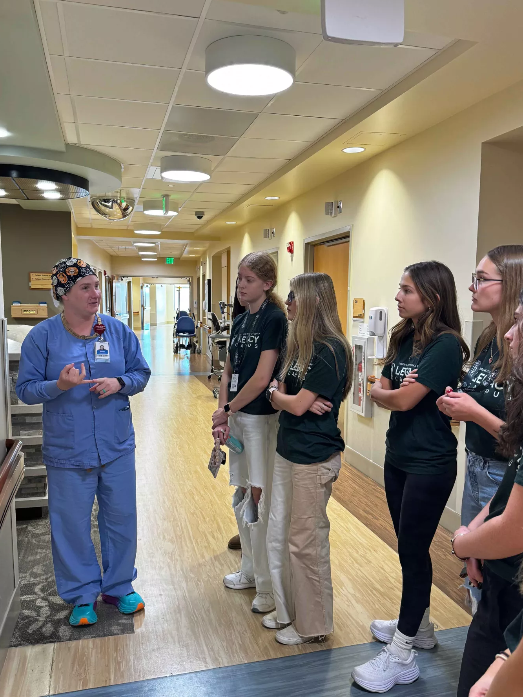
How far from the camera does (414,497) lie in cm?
201

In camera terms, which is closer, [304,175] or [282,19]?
[282,19]

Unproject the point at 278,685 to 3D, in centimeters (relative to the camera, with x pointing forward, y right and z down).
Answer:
(208, 7, 131)

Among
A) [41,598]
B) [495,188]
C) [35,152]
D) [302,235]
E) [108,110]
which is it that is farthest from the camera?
[302,235]

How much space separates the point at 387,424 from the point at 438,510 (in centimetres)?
256

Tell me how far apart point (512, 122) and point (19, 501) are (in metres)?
3.88

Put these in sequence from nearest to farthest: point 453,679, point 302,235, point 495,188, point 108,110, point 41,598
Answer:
1. point 453,679
2. point 41,598
3. point 495,188
4. point 108,110
5. point 302,235

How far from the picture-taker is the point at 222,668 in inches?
85.4

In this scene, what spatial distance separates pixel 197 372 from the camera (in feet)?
37.0

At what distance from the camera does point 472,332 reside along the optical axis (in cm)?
344

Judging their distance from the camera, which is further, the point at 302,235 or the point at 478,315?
the point at 302,235

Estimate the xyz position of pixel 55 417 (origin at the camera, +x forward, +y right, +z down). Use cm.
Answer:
(238, -91, 31)

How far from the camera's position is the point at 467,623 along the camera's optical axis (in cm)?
252

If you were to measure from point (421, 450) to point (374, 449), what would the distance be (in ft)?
9.05

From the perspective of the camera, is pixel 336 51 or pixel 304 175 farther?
pixel 304 175

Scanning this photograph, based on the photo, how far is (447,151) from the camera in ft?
12.3

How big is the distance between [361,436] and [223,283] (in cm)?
739

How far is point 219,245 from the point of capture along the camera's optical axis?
38.8 feet

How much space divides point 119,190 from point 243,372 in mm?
5390

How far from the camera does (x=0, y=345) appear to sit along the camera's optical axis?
92.4 inches

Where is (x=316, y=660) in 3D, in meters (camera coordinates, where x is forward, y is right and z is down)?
(2.24, 0.23, 1.30)

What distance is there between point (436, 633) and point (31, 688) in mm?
1720

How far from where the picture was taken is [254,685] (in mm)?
2070
